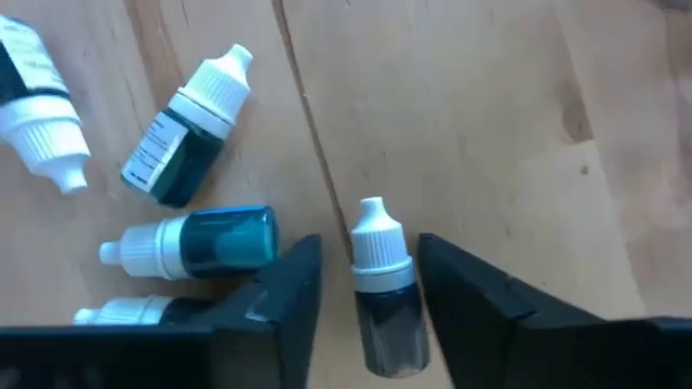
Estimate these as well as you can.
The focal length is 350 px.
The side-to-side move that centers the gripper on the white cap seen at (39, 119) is 8.9 cm left.
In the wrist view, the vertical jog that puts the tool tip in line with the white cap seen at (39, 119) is 4.2 cm up.
